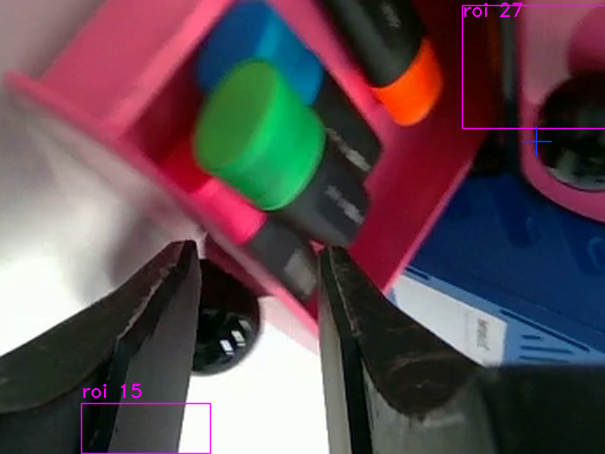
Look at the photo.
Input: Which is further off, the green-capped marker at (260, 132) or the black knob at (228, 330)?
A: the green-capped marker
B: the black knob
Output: B
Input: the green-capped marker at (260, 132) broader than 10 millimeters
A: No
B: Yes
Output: B
